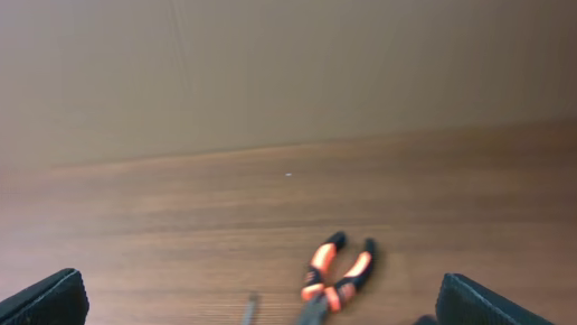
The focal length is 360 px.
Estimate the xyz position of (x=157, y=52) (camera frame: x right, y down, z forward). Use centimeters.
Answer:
(-21.8, -18.3, 58.3)

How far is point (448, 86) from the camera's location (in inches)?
23.17

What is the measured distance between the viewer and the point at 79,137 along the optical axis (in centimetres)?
66.3

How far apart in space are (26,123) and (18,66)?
0.11 metres

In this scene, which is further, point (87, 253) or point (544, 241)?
point (87, 253)

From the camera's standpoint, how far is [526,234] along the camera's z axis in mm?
380

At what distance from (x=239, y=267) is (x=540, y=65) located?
534mm

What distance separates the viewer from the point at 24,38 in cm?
58.1

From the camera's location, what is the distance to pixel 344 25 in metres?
0.55

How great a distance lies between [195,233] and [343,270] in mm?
189

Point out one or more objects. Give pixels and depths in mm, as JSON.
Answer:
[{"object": "pliers", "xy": [333, 291], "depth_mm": 321}]

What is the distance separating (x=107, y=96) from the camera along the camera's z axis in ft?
2.04

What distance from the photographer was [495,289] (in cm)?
32.4

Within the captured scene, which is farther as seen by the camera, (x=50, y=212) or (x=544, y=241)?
(x=50, y=212)

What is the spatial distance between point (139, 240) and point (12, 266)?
160 mm

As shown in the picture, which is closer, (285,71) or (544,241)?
(544,241)

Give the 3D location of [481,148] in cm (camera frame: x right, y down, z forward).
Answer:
(28.0, -2.1, 54.8)

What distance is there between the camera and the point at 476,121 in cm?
61.3
